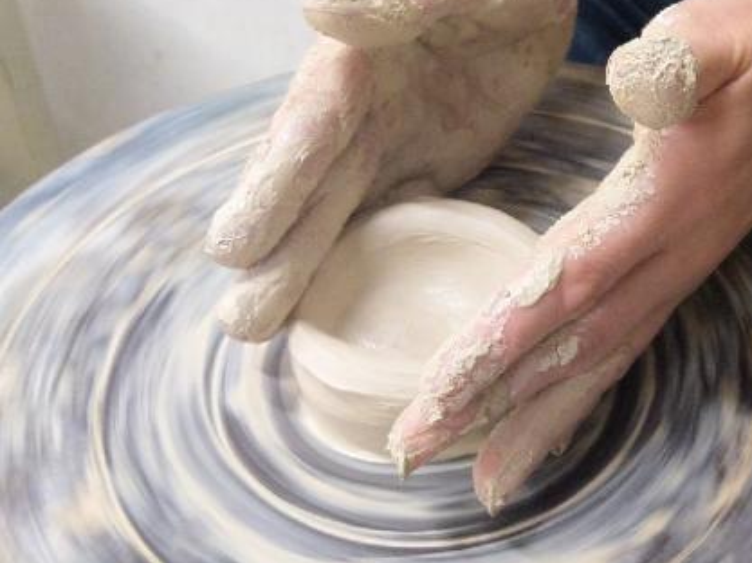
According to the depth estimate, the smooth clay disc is 55.7 centimetres from the camera.
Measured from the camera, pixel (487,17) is 58.4 centimetres away.
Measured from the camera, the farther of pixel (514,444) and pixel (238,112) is pixel (238,112).
